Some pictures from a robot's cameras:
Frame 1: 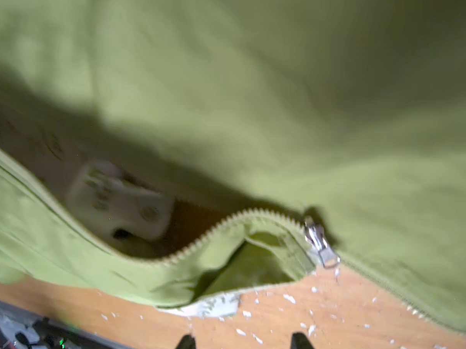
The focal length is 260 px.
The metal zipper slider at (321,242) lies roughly 0.08 m from the fingertips.
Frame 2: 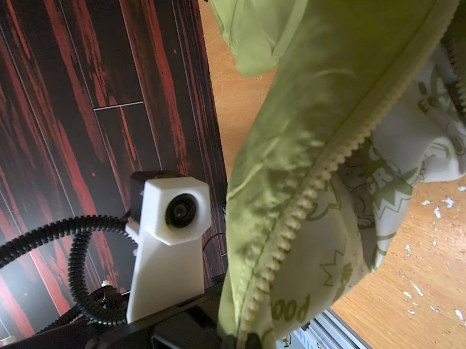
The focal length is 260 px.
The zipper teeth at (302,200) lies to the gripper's right.
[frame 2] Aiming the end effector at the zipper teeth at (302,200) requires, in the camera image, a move up.
